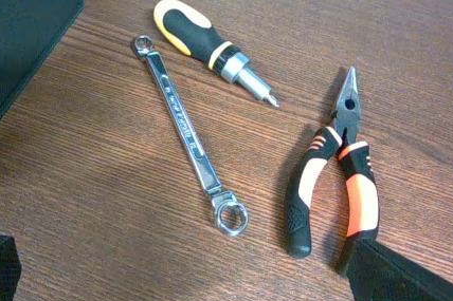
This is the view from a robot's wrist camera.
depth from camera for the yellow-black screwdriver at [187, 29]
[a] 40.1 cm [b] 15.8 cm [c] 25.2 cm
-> c
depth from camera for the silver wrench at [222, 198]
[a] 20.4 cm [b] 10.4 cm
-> a
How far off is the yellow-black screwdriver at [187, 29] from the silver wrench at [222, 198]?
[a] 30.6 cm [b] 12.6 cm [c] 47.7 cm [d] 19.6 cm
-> b
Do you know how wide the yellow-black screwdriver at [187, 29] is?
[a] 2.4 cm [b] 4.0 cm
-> a
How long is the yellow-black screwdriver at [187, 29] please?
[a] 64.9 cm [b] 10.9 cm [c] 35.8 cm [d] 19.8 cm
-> b
